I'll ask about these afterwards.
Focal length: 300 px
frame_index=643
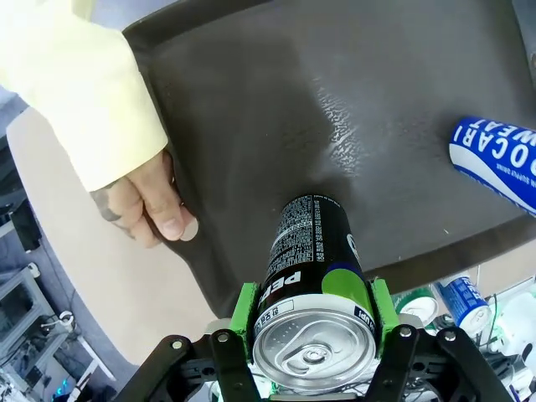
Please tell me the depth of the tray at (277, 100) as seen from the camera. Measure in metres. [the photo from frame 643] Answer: 0.231
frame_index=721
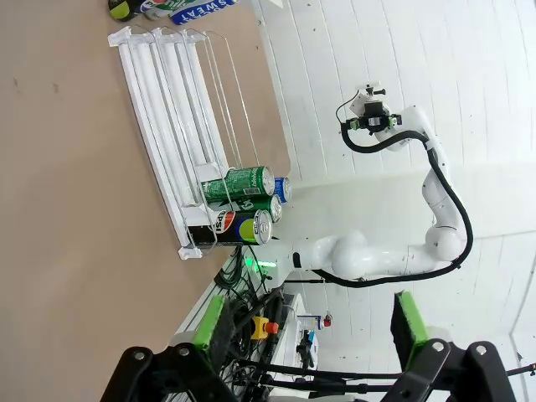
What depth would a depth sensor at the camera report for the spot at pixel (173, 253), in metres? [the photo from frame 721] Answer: 0.478
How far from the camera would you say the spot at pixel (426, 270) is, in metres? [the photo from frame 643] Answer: 0.248
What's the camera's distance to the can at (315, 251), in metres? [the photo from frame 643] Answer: 0.143
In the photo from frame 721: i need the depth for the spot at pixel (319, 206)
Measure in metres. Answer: 2.081
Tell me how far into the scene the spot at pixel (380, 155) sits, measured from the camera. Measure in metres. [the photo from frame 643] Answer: 0.235
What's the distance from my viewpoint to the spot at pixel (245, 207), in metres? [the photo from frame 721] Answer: 0.529
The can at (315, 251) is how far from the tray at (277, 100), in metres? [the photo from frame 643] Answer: 0.137
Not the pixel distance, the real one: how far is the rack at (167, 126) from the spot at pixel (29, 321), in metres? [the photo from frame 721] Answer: 0.355
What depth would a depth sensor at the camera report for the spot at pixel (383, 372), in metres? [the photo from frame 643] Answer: 0.079
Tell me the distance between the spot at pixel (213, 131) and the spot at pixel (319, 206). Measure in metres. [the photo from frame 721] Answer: 1.555
